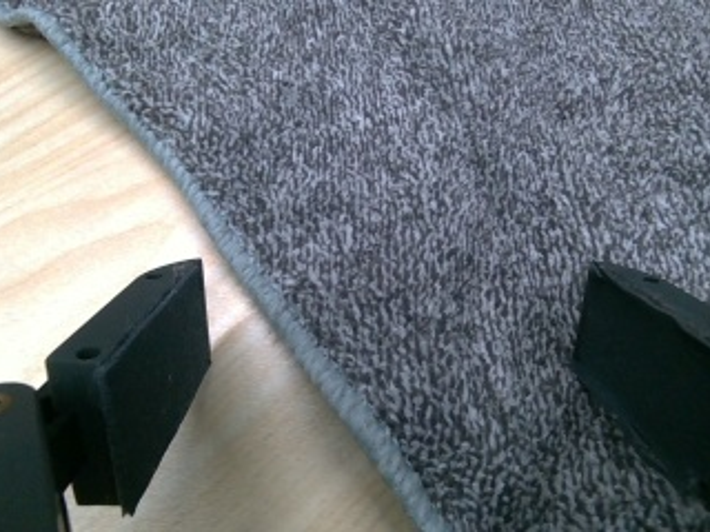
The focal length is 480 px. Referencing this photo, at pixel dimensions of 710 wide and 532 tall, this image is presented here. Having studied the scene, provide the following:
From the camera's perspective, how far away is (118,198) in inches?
4.96

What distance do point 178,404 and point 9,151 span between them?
0.340 feet

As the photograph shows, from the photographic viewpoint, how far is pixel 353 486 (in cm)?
9.0

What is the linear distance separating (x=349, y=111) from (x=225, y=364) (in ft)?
0.233

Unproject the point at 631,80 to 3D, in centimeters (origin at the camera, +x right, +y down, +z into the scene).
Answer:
(8.0, -5.4, 13.9)

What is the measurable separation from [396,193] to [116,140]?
0.272ft

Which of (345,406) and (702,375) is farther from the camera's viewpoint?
(345,406)

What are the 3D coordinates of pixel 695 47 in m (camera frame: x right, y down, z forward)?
(0.105, -0.067, 0.148)

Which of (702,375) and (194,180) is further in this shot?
(194,180)

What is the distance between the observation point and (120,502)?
0.063 metres

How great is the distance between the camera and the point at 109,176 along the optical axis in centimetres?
12.9

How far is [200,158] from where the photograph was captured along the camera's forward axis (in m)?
0.129

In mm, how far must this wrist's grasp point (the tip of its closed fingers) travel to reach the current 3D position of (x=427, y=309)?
17

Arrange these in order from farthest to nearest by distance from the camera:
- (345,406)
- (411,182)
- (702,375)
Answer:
1. (411,182)
2. (345,406)
3. (702,375)

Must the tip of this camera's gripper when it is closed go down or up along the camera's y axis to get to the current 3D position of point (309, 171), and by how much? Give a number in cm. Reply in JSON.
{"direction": "up", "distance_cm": 3.0}

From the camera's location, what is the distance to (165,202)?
4.93 inches

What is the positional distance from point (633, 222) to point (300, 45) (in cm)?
10.3

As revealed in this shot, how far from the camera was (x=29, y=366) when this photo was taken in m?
0.104

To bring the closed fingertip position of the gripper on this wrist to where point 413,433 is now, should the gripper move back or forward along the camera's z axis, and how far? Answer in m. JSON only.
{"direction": "back", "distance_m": 0.027}

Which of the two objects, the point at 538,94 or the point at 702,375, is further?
the point at 538,94

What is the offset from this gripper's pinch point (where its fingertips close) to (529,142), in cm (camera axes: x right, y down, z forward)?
(3.6, -3.9, 1.0)

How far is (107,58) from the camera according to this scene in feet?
0.468

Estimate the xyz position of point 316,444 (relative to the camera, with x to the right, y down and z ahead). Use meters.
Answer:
(-0.008, 0.036, 0.097)

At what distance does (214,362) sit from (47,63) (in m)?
0.118

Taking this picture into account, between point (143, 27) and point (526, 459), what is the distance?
159 mm

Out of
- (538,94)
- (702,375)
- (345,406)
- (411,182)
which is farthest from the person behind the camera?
(538,94)

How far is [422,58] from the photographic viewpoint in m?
0.140
